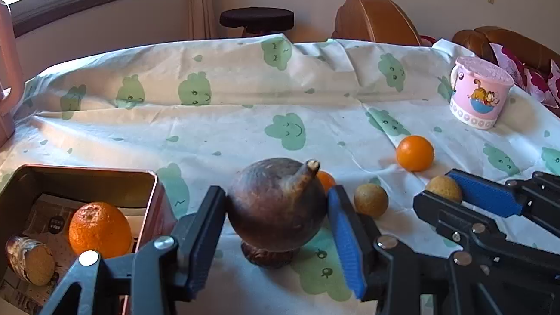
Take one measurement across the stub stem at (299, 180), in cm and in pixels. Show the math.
Real size ≈ 1.9 cm
Edge pixels: (290, 193), (316, 160)
Apparent size = √((316 − 290)² + (193 − 160)²) = 42 px
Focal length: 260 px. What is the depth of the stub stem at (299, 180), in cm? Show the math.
Distance from the camera = focal length × real size / apparent size = 260 × 1.9 / 42 = 11.8 cm
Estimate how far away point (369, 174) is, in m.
0.228
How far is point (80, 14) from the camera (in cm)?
96.4
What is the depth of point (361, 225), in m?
0.087
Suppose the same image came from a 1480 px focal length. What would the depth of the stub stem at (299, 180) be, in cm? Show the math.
Distance from the camera = focal length × real size / apparent size = 1480 × 1.9 / 42 = 67.0 cm
